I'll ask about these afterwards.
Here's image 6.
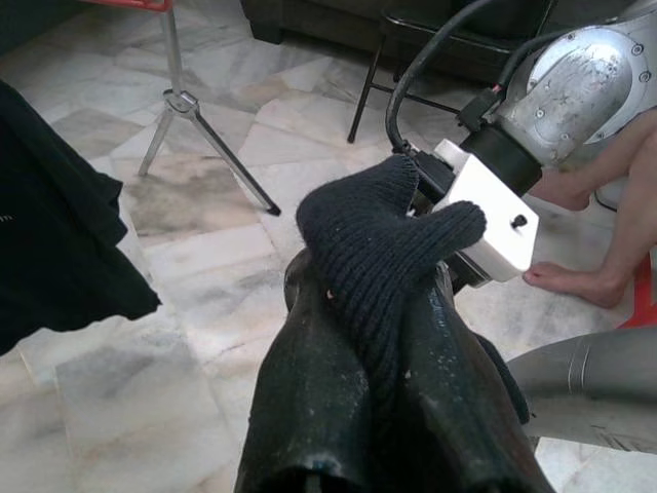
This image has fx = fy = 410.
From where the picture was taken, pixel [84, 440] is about 74.8cm away.
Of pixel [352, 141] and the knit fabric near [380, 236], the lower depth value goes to the knit fabric near [380, 236].
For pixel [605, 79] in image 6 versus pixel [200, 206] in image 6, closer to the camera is pixel [605, 79] in image 6.
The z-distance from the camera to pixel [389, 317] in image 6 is 6.1cm.
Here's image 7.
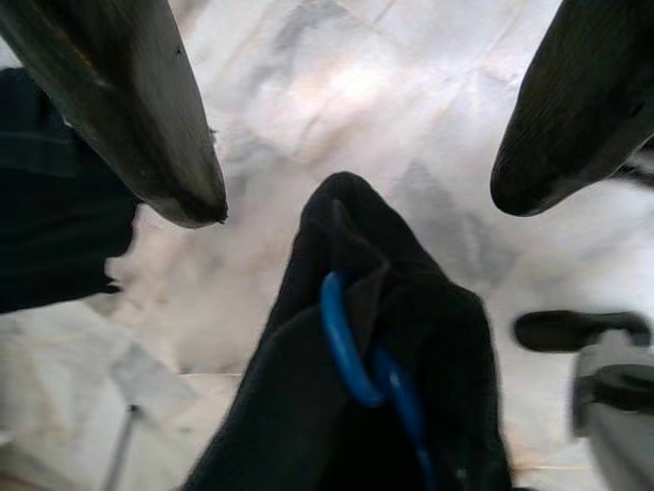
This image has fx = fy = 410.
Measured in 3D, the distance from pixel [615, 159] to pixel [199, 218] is 8.2cm.
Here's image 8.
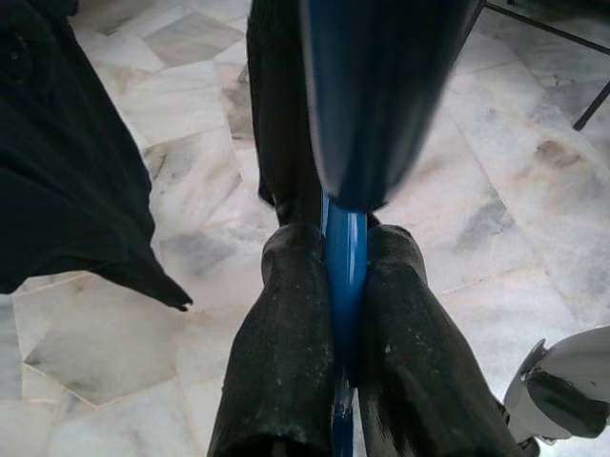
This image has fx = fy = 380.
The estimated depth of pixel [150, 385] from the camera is 75.8cm.
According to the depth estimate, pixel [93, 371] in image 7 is 97.2cm from the camera.
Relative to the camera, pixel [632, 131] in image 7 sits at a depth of 6.4cm.
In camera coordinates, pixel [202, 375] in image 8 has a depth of 76.9cm.
